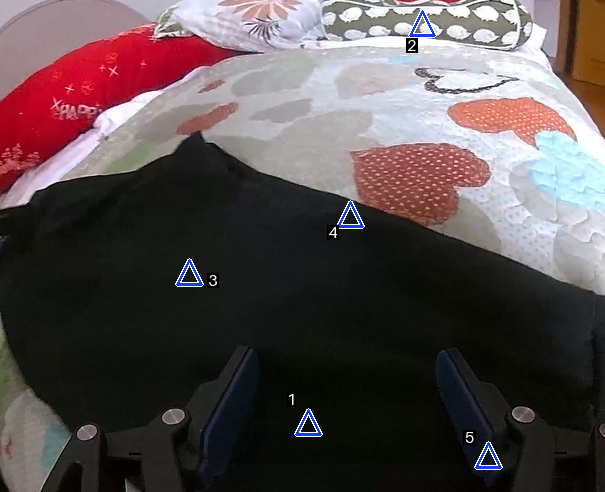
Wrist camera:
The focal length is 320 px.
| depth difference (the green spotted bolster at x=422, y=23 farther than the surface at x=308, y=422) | 36.1 centimetres. |
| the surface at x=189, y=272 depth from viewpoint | 16.4 centimetres. |
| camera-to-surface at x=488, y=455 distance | 5.5 centimetres. |
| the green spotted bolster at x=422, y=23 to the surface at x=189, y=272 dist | 58.5 centimetres. |
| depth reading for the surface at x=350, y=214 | 16.6 centimetres. |
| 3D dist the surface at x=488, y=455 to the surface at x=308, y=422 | 6.4 centimetres. |
